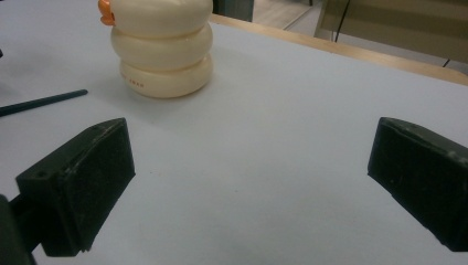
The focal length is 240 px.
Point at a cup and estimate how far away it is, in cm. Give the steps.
Location: (162, 50)
Endpoints: (114, 49), (210, 49)
Size in the image = 210 − 114 = 96 px
Real size ≈ 9.2 cm
Depth = focal length × real size / size in the image = 240 × 9.2 / 96 = 23.0 cm
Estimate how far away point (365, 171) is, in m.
0.194
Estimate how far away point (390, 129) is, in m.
0.081
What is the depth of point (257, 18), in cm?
256.1
